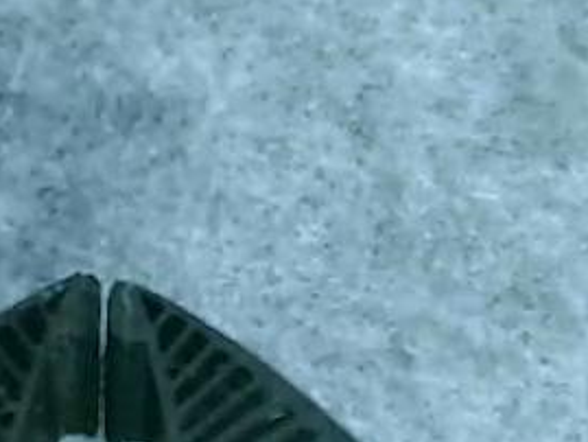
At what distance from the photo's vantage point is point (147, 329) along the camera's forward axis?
0.112 meters

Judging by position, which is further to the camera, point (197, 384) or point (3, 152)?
point (3, 152)

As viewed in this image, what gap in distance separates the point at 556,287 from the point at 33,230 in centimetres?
7.5

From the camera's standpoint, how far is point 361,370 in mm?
142

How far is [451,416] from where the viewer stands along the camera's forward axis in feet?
0.476

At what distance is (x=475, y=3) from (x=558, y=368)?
5.4 centimetres

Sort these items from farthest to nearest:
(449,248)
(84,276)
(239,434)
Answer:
(449,248) > (84,276) > (239,434)

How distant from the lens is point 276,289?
13.8cm

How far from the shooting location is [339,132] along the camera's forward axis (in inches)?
5.56

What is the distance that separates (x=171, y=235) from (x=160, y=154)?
11 millimetres

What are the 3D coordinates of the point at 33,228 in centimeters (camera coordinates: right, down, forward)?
(-3.5, 0.1, 12.9)

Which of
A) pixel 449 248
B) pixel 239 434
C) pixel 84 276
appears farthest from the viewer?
pixel 449 248

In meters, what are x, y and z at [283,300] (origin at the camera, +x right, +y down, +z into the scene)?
(-0.002, 0.011, 0.139)

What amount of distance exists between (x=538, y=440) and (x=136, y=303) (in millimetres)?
64

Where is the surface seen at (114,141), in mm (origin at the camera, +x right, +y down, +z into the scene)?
(-24, -11, 132)

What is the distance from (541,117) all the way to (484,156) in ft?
0.035

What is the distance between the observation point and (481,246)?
0.147 m

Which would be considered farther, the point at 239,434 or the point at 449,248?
the point at 449,248

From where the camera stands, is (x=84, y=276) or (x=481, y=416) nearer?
(x=84, y=276)

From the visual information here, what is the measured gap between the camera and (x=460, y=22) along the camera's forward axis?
146 millimetres

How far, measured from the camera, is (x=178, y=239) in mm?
135

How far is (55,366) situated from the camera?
10.7 cm
